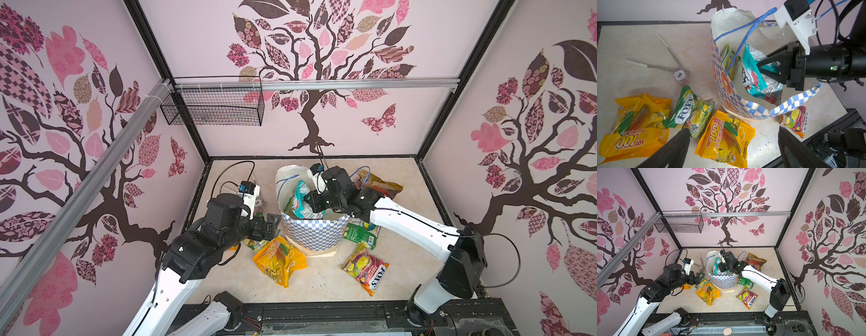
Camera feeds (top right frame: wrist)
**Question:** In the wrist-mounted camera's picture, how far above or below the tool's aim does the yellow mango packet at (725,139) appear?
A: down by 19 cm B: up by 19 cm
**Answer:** A: down by 19 cm

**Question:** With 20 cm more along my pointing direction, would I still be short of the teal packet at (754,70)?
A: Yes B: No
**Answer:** B: No

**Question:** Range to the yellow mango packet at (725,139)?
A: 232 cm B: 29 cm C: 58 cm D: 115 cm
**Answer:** B: 29 cm

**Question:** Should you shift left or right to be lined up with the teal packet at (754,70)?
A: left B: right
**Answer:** B: right

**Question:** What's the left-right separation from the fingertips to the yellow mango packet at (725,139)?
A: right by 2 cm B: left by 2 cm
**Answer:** B: left by 2 cm

